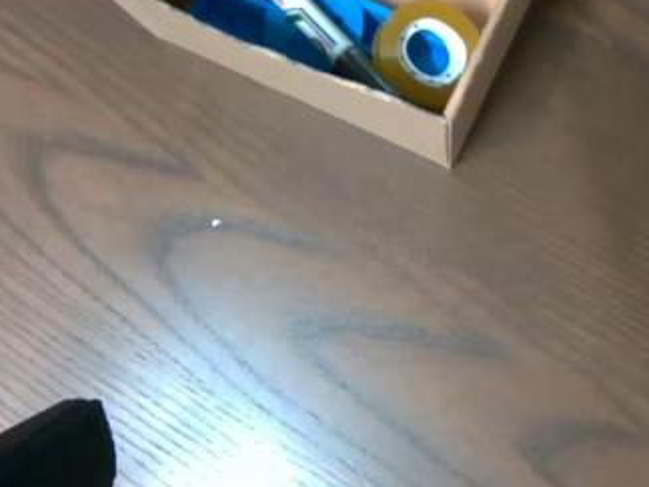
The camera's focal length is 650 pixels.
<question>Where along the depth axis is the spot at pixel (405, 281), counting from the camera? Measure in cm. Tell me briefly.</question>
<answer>Maybe 35.4 centimeters.</answer>
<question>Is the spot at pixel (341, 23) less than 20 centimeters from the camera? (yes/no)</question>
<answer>no</answer>
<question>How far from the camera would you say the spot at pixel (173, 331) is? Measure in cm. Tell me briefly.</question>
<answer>The depth is 37.7 centimeters.</answer>
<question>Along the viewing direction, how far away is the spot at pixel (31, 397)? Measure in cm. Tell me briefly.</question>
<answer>The camera is 38.9 centimeters from the spot at pixel (31, 397).</answer>
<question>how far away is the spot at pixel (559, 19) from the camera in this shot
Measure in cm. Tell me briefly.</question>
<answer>The spot at pixel (559, 19) sits about 34.8 centimeters away.</answer>
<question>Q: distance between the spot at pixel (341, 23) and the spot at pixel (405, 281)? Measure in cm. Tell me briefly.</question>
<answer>The distance is about 14.3 centimeters.</answer>
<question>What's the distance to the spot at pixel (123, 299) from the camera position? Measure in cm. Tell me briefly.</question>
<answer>38.4 centimeters.</answer>
